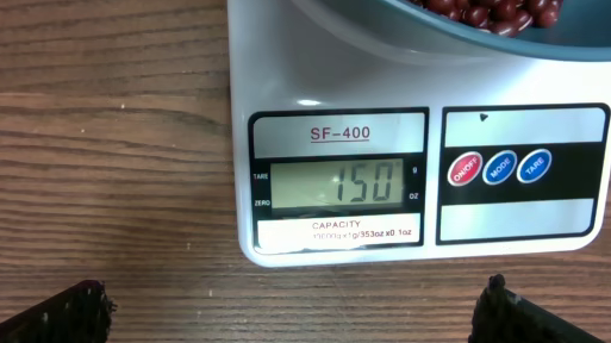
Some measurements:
The depth of the scale at (416, 89) is 14.7 centimeters.
The photo places the spot at pixel (214, 64) at a depth of 16.1 centimeters.
The distance from the camera to the spot at pixel (488, 261) comes out to 17.8 centimeters.
